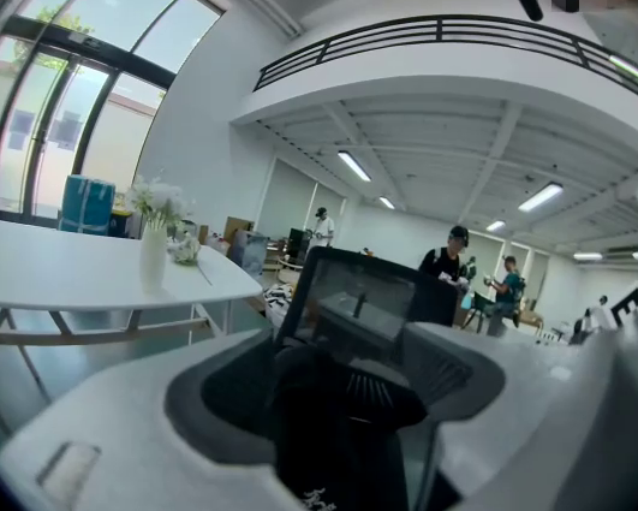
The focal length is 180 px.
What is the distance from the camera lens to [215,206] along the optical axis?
306.9 cm

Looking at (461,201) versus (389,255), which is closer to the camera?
(461,201)

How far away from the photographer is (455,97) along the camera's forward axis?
1100 mm

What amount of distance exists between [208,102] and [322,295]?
145.51 inches

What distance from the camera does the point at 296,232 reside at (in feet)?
15.743

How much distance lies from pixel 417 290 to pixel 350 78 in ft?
6.262

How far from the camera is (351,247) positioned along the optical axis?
626.8 centimetres

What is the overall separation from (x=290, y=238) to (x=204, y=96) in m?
3.616

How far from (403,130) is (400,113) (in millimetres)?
373

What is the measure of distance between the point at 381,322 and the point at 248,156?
3.797 meters

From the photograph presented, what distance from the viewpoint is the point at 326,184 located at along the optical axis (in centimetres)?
515.4

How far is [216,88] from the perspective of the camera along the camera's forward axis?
2.192 metres

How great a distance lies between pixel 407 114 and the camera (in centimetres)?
168.1

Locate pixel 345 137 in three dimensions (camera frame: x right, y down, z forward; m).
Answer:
(0.441, -2.066, 2.773)

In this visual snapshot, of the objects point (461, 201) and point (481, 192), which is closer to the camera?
point (481, 192)

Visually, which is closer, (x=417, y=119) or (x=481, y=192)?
(x=417, y=119)

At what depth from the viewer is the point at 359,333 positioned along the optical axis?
19.80 inches

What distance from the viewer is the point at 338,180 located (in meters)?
5.515

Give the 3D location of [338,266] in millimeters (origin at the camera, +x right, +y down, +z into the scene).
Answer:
(60, 34, 566)

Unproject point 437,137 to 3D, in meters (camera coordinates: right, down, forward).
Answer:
(1.604, -1.590, 1.863)

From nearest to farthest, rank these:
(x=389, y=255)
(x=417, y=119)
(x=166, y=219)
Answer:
1. (x=166, y=219)
2. (x=417, y=119)
3. (x=389, y=255)

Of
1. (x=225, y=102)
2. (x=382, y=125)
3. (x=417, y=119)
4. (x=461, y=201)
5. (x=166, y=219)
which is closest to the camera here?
(x=166, y=219)

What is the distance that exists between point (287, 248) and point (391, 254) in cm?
326.0
